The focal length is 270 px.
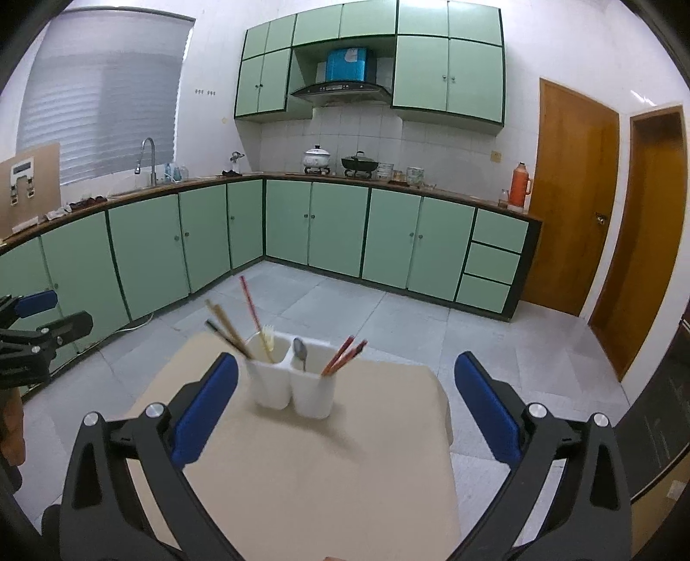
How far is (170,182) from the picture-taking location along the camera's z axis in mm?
1636

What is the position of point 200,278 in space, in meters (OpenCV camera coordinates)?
(-1.002, -0.017, 1.642)

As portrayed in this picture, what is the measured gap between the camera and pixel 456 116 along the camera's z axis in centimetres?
140.3

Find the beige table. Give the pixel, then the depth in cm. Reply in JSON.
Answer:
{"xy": [346, 475], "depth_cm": 31.1}

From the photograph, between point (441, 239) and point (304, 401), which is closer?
point (304, 401)

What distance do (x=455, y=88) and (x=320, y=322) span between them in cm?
174.3

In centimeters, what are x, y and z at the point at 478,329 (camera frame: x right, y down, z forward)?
(87.2, 31.8, 156.2)

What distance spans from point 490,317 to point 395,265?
0.797 meters

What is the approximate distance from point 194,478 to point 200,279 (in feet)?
5.302

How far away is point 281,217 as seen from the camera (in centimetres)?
209.3

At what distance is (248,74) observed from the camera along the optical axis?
179.9cm

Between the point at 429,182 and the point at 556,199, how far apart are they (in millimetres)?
1117

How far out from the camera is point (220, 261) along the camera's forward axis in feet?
5.944

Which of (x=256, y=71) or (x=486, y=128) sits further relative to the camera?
(x=256, y=71)

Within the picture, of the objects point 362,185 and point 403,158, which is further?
point 403,158

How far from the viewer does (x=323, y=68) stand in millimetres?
1915

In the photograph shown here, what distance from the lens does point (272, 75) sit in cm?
173.1

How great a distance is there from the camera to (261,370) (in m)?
0.366
